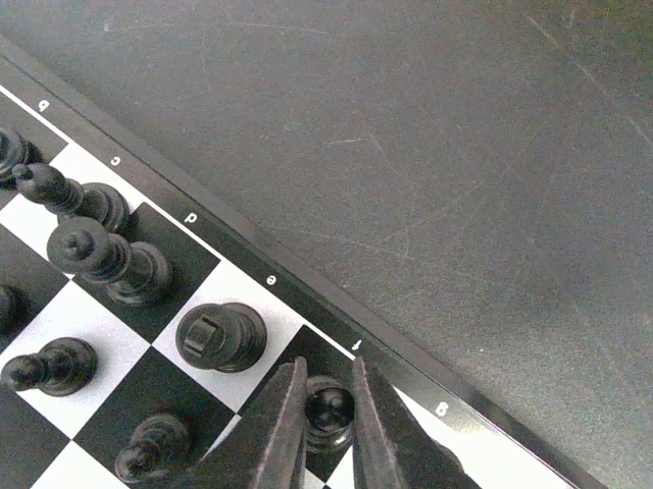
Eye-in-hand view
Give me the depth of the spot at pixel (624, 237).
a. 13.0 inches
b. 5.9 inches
b
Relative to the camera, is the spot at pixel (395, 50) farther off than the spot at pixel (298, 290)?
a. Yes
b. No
a
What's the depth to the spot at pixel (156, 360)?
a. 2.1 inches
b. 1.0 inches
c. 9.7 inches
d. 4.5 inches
d
